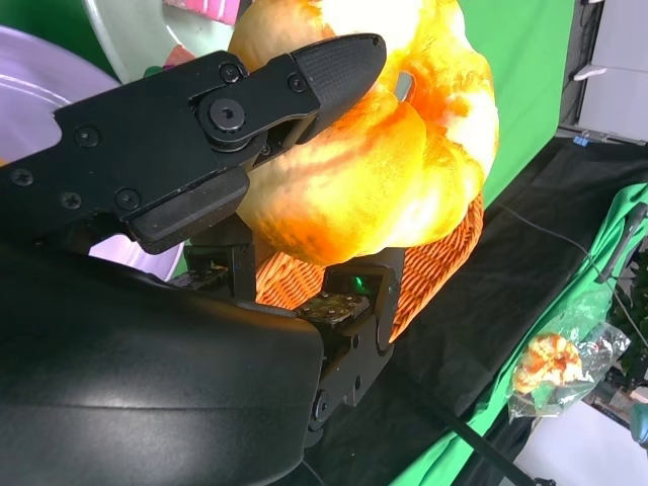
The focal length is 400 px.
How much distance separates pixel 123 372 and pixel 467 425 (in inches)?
29.18

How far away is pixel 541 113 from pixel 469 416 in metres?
0.547

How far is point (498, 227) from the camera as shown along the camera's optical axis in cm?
93.7

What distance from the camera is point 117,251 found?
0.259 meters

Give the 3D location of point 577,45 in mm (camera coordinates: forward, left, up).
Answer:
(2087, -1334, 1057)

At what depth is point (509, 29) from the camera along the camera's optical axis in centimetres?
46.6

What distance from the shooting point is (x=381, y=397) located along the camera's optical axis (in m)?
0.759

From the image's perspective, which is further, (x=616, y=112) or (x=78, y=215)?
(x=616, y=112)

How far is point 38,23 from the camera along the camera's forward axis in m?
0.193

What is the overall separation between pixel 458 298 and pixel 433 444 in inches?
11.94

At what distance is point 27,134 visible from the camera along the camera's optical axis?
0.205m

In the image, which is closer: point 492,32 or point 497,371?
point 492,32

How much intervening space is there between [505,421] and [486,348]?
0.234m

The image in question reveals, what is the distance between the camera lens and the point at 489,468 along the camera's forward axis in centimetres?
97.6

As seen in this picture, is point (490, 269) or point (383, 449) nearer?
point (383, 449)

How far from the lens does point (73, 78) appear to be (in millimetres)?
198

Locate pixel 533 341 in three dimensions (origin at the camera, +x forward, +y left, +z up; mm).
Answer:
(806, -421, -206)

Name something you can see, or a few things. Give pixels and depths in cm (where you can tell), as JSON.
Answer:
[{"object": "bread", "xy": [405, 153]}, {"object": "basket", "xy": [434, 257], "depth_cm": 43.5}]
